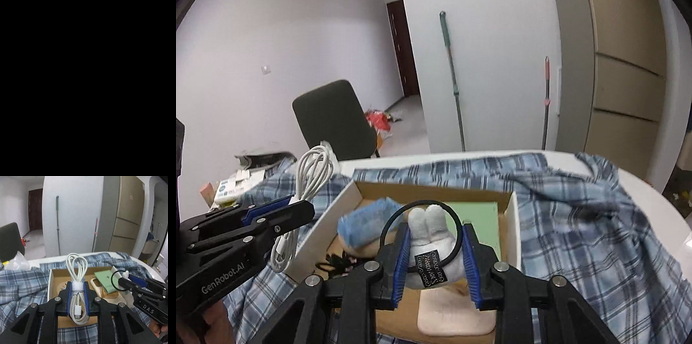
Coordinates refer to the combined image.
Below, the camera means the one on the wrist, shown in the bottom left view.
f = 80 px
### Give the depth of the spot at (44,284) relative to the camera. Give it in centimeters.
22.4 cm

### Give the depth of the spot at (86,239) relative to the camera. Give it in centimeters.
140.9 cm

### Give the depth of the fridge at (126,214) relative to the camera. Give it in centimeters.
79.8 cm

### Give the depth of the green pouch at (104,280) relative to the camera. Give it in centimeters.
24.0 cm

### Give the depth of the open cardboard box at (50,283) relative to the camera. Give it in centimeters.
20.5 cm

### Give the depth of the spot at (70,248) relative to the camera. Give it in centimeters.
141.4 cm

